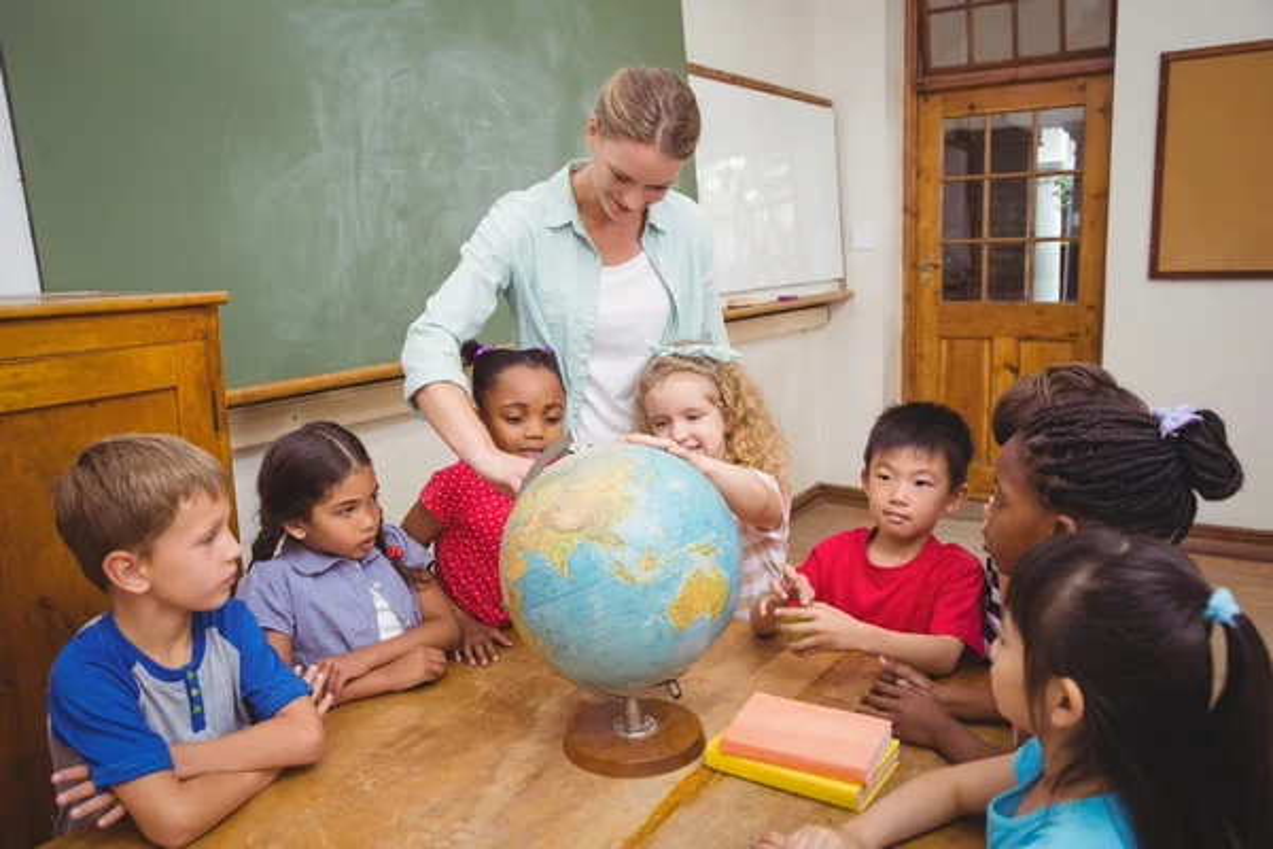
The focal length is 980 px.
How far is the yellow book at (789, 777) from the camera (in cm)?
146.9
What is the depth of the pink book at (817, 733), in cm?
151.3
